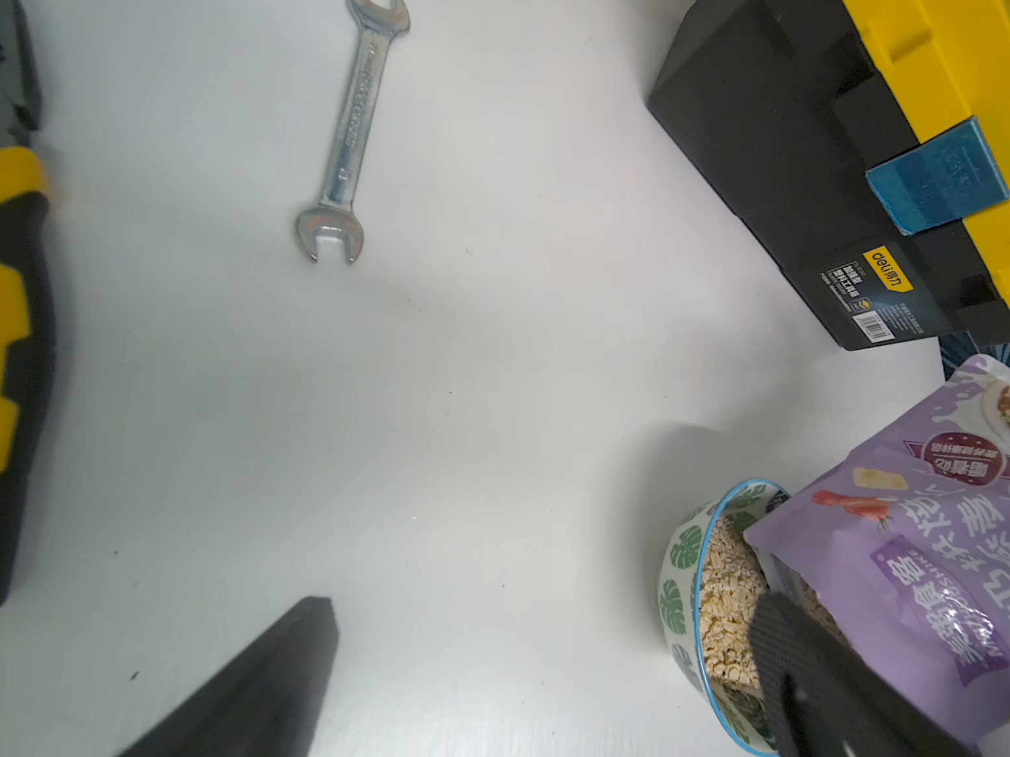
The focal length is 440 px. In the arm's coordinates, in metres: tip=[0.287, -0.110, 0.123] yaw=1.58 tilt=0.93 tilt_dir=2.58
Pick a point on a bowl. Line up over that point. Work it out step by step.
Bowl: at (740, 712)
Where the gripper would land: (385, 555)
Error right in the image ≈ 0.165 m
Error up in the image ≈ -0.076 m
Image right, in the arm's axes = (cos(yaw), sin(yaw)) = (cos(1.58), sin(1.58)) = (-0.009, 1.000)
Image up, in the arm's axes = (-sin(yaw), cos(yaw)) = (-1.000, -0.009)
Move = error right * image right + error up * image up = 0.165 * (-0.009, 1.000) + (-0.076) * (-1.000, -0.009) = (0.075, 0.166) m
New position = tip + move = (0.287, -0.110) + (0.075, 0.166) = (0.362, 0.056) m
Distance to move = sqrt(0.075^2 + 0.166^2) = 0.182 m
Lined up before moving (within 0.02 m)? 0.182 >= 0.02, so no
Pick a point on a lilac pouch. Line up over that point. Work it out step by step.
Lilac pouch: at (970, 614)
Where the gripper would land: (385, 555)
Error right in the image ≈ 0.221 m
Error up in the image ≈ -0.026 m
Image right, in the arm's axes = (cos(yaw), sin(yaw)) = (cos(1.58), sin(1.58)) = (-0.009, 1.000)
Image up, in the arm's axes = (-sin(yaw), cos(yaw)) = (-1.000, -0.009)
Move = error right * image right + error up * image up = 0.221 * (-0.009, 1.000) + (-0.026) * (-1.000, -0.009) = (0.024, 0.221) m
New position = tip + move = (0.287, -0.110) + (0.024, 0.221) = (0.311, 0.111) m
Distance to move = sqrt(0.024^2 + 0.221^2) = 0.222 m
Lined up before moving (within 0.02 m)? 0.222 >= 0.02, so no
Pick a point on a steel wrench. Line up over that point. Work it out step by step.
Steel wrench: at (326, 222)
Where the gripper would land: (385, 555)
Error right in the image ≈ -0.039 m
Error up in the image ≈ 0.128 m
Image right, in the arm's axes = (cos(yaw), sin(yaw)) = (cos(1.58), sin(1.58)) = (-0.009, 1.000)
Image up, in the arm's axes = (-sin(yaw), cos(yaw)) = (-1.000, -0.009)
Move = error right * image right + error up * image up = -0.039 * (-0.009, 1.000) + 0.128 * (-1.000, -0.009) = (-0.128, -0.040) m
New position = tip + move = (0.287, -0.110) + (-0.128, -0.040) = (0.159, -0.150) m
Distance to move = sqrt((-0.128)^2 + (-0.040)^2) = 0.134 m
Lined up before moving (within 0.02 m)? 0.134 >= 0.02, so no
